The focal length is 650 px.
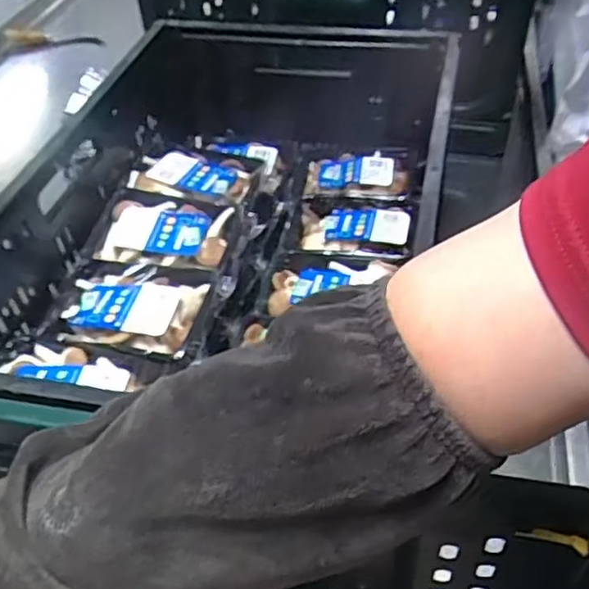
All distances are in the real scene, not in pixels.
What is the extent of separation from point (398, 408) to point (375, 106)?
33.68 inches

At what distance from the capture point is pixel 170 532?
9.93 inches

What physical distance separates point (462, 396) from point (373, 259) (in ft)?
1.889

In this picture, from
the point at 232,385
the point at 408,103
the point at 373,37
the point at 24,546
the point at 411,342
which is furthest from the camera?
the point at 408,103

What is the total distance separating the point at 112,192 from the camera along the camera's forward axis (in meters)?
0.773

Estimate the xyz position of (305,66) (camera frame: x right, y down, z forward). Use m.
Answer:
(0.016, -0.312, 0.894)

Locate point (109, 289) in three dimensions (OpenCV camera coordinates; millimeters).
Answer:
(-187, -5, 664)

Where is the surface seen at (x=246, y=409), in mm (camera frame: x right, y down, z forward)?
(-17, 41, 234)

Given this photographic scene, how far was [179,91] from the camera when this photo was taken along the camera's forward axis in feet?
3.101

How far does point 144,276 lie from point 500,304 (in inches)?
20.90

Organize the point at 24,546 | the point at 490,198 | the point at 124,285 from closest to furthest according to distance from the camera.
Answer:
the point at 24,546 < the point at 124,285 < the point at 490,198

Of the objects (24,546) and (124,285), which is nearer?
(24,546)

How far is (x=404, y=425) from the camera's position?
0.211 metres

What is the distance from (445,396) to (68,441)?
8.09 inches

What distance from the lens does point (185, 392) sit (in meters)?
0.254

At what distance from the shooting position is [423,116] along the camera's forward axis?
1.051m

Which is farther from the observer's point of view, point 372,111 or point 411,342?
point 372,111

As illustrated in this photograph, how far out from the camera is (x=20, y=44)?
136.5 centimetres

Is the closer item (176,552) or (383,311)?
(383,311)

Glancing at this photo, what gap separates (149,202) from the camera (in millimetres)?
778

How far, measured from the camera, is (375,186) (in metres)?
0.902

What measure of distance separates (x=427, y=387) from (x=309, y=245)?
65.0 cm

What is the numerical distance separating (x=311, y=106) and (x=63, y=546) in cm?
81.2
